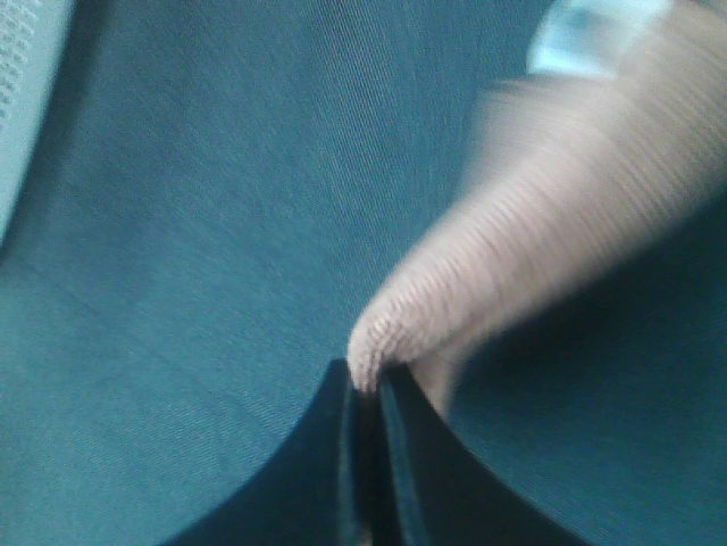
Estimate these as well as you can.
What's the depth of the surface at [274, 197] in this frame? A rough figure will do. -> approx. 33 cm
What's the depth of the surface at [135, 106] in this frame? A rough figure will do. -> approx. 38 cm
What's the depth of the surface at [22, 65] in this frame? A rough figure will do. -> approx. 37 cm
